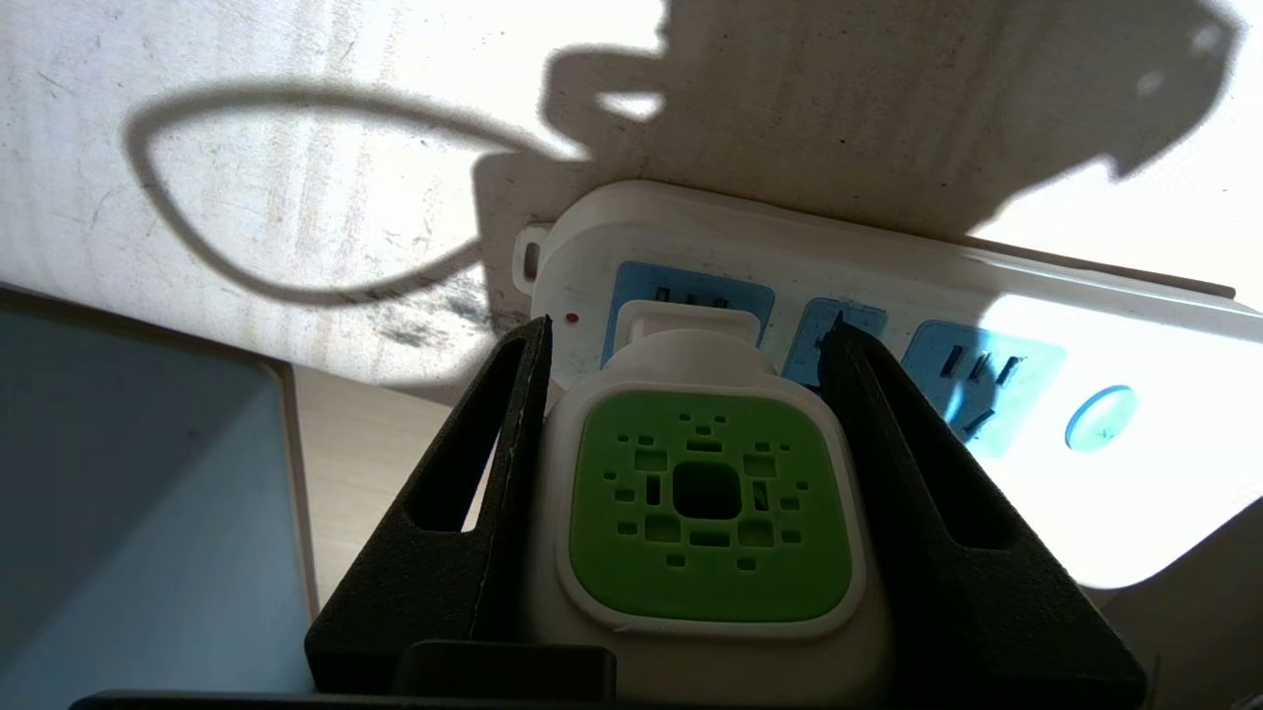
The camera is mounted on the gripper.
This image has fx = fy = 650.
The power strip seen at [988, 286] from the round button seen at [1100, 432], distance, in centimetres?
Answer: 5.2
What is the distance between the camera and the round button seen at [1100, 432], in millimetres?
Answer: 159
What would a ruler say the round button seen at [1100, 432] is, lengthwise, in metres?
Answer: 0.020
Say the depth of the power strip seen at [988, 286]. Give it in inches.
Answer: 5.7
